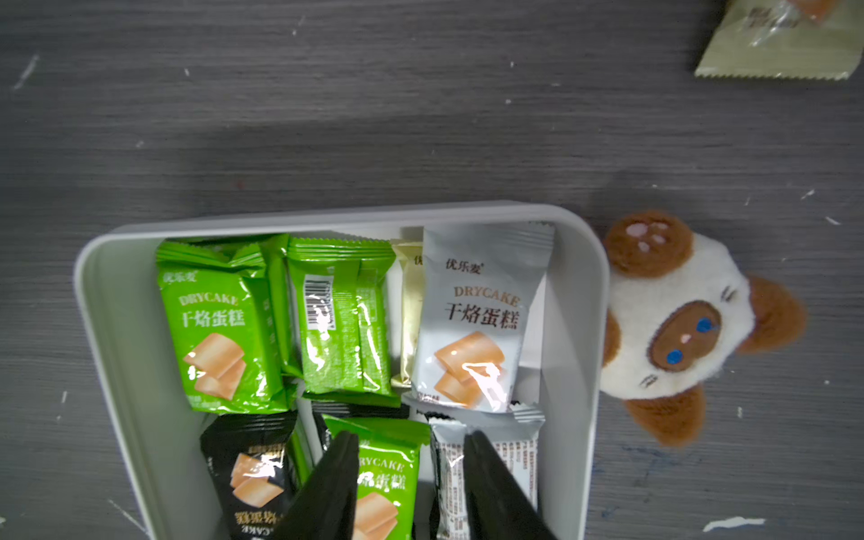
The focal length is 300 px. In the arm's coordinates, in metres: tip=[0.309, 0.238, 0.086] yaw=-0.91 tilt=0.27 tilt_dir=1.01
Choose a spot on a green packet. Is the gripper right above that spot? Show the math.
Green packet: pixel (387, 487)
Where the gripper would land: (430, 377)
Error right in the image ≈ -0.020 m
Error up in the image ≈ -0.055 m
Image right, in the arm's axes = (cos(yaw), sin(yaw)) = (cos(-0.91), sin(-0.91)) = (0.614, -0.790)
Image up, in the arm's axes = (-sin(yaw), cos(yaw)) = (0.790, 0.614)
Move = error right × image right + error up × image up = -0.020 × (0.614, -0.790) + (-0.055) × (0.790, 0.614) = (-0.056, -0.018) m
Target = tip + move = (0.309, 0.238) + (-0.056, -0.018) = (0.253, 0.220) m
Length of the move = √((-0.056)² + (-0.018)²) = 0.059 m
Lined up (within 0.02 m)? 0.059 ≥ 0.02, so no
